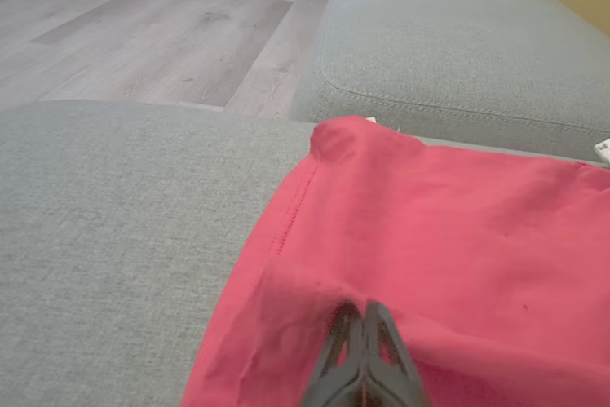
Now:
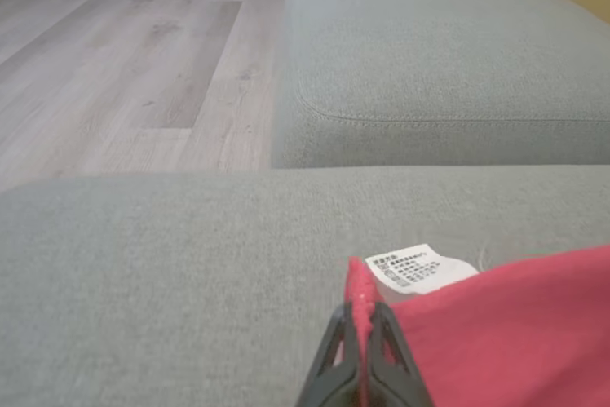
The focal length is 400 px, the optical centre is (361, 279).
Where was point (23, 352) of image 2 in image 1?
[25, 204]
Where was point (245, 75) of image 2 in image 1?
[283, 67]
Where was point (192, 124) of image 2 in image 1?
[225, 103]
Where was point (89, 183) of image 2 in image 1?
[112, 103]
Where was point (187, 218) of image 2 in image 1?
[189, 135]
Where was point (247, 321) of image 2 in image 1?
[218, 208]
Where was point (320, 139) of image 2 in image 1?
[331, 110]
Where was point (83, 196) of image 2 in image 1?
[104, 110]
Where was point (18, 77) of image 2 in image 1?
[71, 40]
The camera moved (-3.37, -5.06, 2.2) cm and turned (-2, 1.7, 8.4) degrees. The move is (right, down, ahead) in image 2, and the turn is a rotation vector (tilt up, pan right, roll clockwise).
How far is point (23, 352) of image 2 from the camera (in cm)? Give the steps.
In image 1: (25, 204)
Lens distortion: too large to triangulate
Estimated depth: about 16.7 cm
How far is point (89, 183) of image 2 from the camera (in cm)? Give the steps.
In image 1: (112, 103)
Lens distortion: small
Corrected for the turn = (112, 103) rotated by (2, -1.7, -8.4) degrees = (66, 123)
Disparity in y = 123 - 183 = -60 px
Pixels from centre = 123 - 279 = -156 px
Depth = (focal length * move down - pixels from centre * move ahead) / disparity = (400 * (-5.06) - (-156) * 2.2) / (-60) = (-2024 - (-343.2)) / (-60) = -1680.8 / (-60) = 28.0 cm
